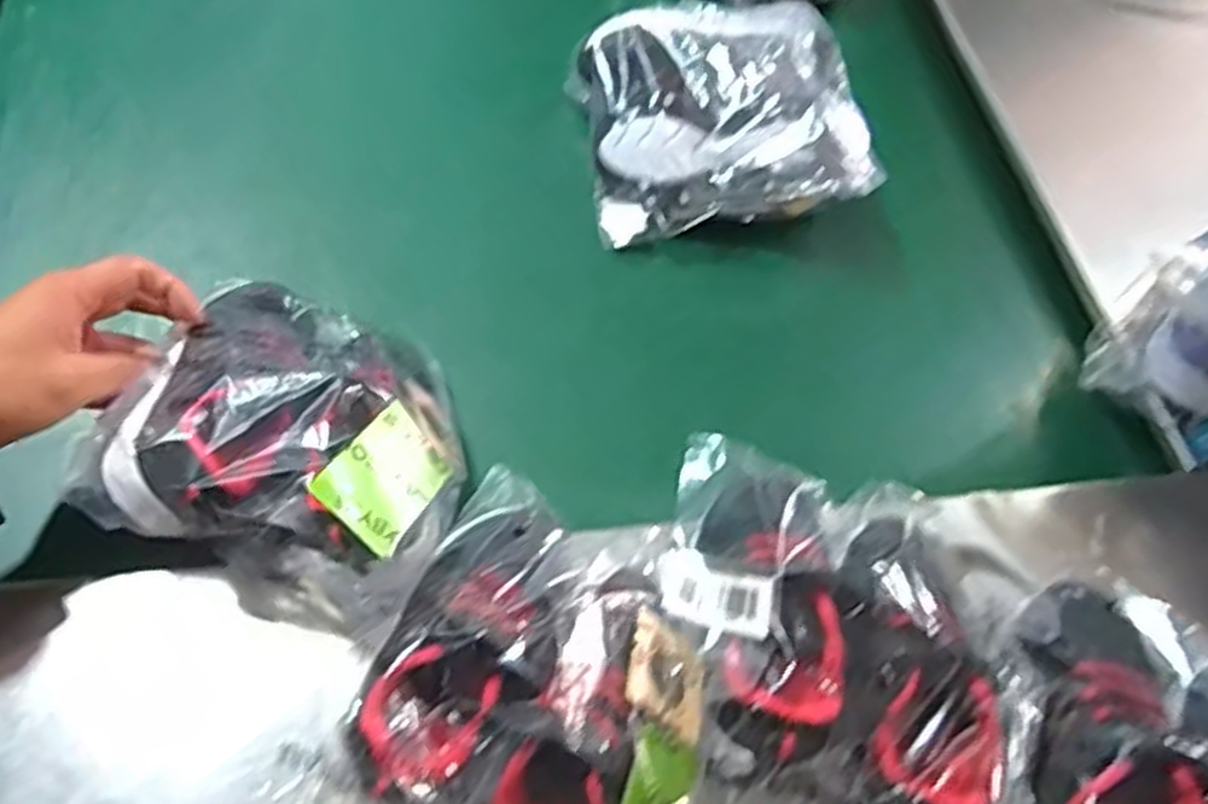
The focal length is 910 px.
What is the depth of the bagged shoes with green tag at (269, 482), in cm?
49.3
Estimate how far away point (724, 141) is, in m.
0.618
